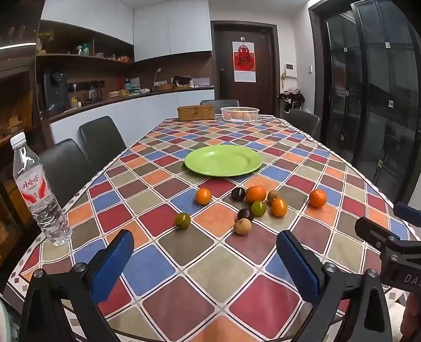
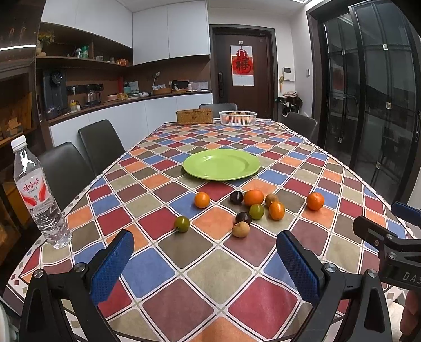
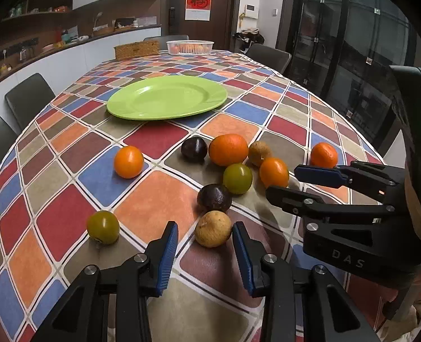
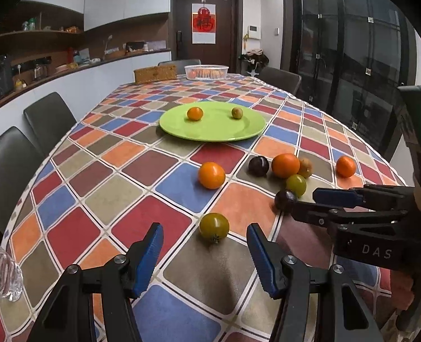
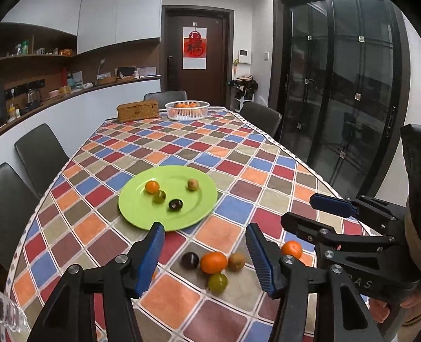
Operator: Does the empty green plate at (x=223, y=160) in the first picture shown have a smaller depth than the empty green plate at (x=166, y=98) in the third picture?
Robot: no
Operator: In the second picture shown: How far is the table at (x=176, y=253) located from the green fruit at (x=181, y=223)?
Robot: 5cm
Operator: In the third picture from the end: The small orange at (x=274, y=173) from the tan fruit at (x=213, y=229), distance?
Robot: 8cm
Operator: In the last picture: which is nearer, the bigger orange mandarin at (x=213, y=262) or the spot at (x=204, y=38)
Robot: the bigger orange mandarin at (x=213, y=262)
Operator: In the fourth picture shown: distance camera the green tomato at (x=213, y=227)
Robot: 14cm
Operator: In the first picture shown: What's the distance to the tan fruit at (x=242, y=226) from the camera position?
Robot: 25cm
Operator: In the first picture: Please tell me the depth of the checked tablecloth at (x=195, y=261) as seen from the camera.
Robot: 22cm
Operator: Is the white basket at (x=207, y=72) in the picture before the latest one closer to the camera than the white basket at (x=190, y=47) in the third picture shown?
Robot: no
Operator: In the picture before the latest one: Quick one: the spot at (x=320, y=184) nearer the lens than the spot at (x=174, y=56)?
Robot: yes
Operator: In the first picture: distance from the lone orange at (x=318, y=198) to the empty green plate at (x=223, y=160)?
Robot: 29cm
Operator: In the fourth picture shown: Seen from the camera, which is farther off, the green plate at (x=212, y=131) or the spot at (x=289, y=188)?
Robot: the green plate at (x=212, y=131)
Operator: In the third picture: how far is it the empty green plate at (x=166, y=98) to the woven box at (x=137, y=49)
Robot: 75cm
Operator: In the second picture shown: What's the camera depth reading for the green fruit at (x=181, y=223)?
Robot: 27cm
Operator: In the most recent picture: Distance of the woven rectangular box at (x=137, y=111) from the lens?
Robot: 91cm
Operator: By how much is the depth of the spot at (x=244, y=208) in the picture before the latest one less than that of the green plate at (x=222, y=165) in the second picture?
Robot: 32cm
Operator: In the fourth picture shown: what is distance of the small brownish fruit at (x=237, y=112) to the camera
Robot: 36cm
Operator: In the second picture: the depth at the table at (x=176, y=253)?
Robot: 24cm
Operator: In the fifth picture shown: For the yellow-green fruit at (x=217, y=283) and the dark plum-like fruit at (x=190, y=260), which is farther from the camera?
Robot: the dark plum-like fruit
